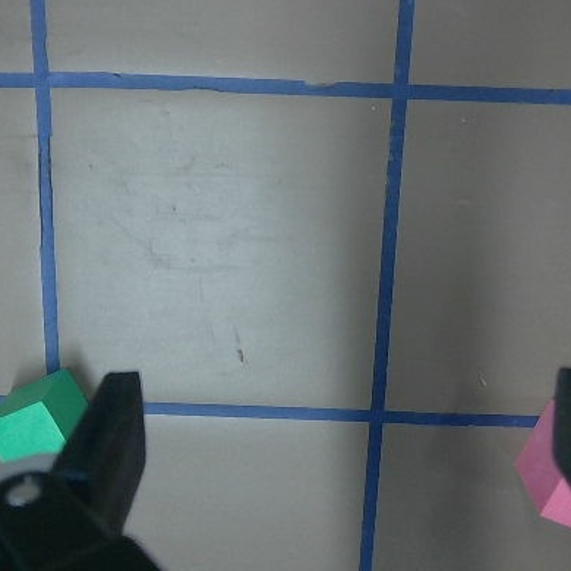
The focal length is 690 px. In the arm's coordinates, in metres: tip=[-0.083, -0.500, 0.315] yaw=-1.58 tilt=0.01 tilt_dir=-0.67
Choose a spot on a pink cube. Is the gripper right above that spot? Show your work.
Pink cube: at (552, 494)
Where the gripper would land: (323, 183)
Gap right in the picture ≈ 0.151 m
Gap up in the picture ≈ -0.204 m
Picture right, in the arm's axes = (cos(yaw), sin(yaw)) = (cos(-1.58), sin(-1.58)) = (-0.009, -1.000)
Picture up, in the arm's axes = (-sin(yaw), cos(yaw)) = (1.000, -0.009)
Move = gap right × picture right + gap up × picture up = 0.151 × (-0.009, -1.000) + (-0.204) × (1.000, -0.009) = (-0.205, -0.149) m
Target = tip + move = (-0.083, -0.500) + (-0.205, -0.149) = (-0.288, -0.649) m
Length of the move = √((-0.205)² + (-0.149)²) = 0.253 m
Lined up (within 0.02 m)? 0.253 ≥ 0.02, so no
